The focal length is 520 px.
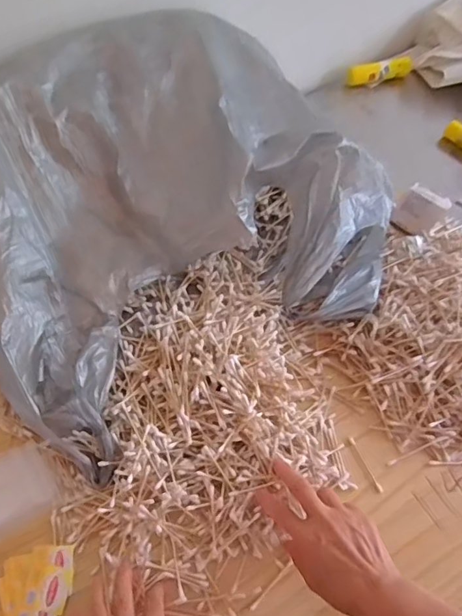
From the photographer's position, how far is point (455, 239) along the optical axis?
74.3cm

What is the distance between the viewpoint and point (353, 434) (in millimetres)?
592

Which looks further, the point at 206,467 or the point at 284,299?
the point at 284,299

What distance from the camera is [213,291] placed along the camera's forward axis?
25.61 inches

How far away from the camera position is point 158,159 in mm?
631

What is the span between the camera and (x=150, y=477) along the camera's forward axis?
511 millimetres

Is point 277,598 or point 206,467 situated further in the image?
point 206,467

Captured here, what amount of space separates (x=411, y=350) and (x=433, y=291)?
7.9 centimetres

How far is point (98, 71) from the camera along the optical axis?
630 mm

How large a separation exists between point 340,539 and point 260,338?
0.783 feet

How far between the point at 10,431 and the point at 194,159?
0.38m

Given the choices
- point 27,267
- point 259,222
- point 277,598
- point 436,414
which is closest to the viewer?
point 277,598

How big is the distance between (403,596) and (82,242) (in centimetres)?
48.4

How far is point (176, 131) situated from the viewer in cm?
64.0

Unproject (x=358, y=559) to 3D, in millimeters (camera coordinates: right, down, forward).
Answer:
(108, 212, 422)

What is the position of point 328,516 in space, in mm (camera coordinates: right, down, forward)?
(88, 187, 452)

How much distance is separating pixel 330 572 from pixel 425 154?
0.76 metres

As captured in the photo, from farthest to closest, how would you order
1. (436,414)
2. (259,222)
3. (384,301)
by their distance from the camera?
(259,222) → (384,301) → (436,414)

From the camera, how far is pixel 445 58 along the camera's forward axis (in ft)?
3.32

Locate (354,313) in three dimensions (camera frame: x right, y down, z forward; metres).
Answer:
(0.144, 0.011, 0.643)

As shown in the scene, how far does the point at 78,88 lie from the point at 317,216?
1.004 ft

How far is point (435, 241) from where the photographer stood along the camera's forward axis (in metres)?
0.76

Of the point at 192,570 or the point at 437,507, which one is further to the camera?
the point at 437,507
